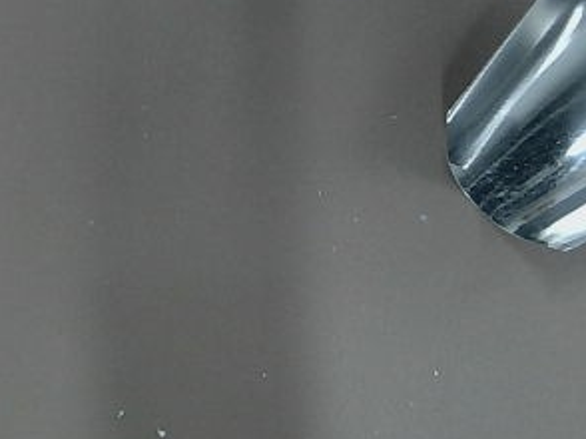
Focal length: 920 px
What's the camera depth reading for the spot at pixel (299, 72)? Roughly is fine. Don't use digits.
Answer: fifteen inches
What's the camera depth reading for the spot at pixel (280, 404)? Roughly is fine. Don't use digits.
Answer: fifteen inches
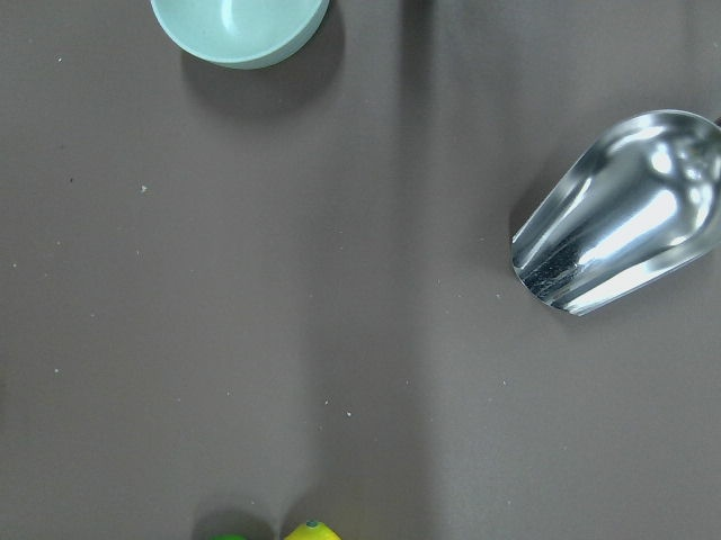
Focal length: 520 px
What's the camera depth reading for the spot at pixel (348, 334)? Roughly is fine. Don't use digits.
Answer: sixteen inches
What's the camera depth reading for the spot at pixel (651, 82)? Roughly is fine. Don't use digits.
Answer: fourteen inches
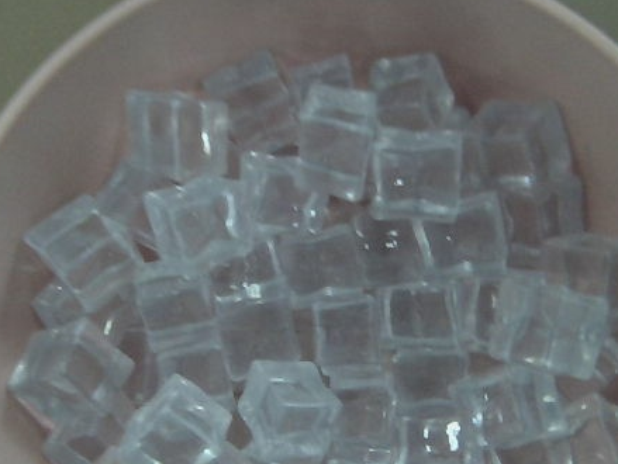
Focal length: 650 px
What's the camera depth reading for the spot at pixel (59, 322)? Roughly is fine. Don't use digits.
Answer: seven inches
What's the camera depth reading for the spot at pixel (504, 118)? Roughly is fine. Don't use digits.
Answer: eight inches
